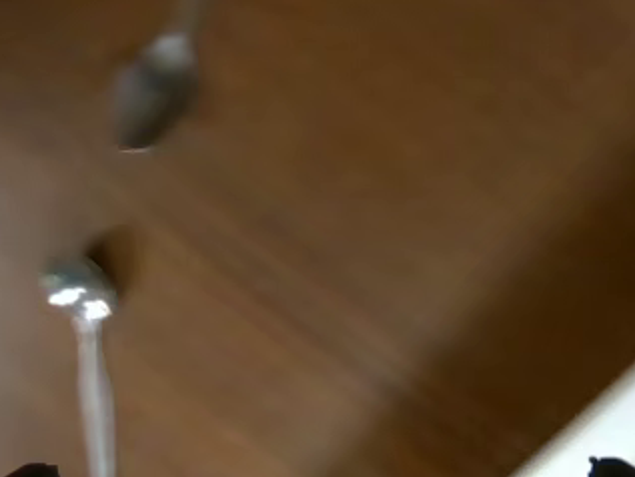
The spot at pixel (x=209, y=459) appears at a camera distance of 30 cm.
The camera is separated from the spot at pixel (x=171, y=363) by 29 cm.
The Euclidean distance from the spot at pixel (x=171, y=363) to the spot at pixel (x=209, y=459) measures 5 cm.
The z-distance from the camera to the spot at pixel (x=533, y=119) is 24 cm.
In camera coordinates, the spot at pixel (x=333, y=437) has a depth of 28 cm.
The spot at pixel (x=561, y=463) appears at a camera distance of 27 cm.
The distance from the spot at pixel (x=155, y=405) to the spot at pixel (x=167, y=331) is 4 cm.
